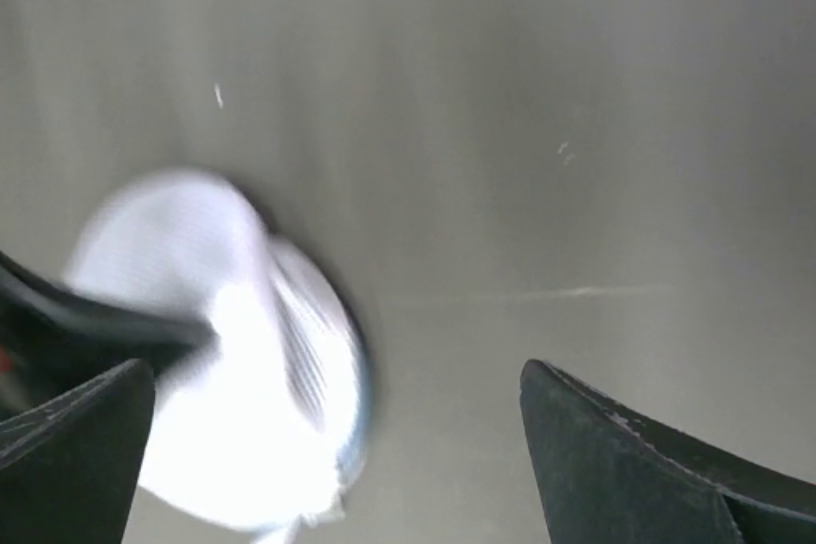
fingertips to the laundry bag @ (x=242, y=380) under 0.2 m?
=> Yep
